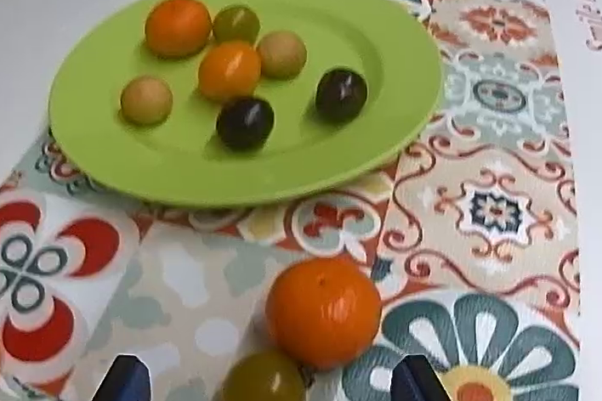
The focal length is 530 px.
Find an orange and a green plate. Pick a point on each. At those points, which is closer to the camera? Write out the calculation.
Orange: pixel (321, 304), depth ~ 16.7 cm
Green plate: pixel (175, 162), depth ~ 23.9 cm
Comparison: 16.7 < 23.9
Closer to the camera: orange
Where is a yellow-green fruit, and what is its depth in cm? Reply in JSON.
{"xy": [260, 396], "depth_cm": 16.0}
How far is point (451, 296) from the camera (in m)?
0.201
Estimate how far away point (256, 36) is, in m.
0.307
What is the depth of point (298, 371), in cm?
16.7
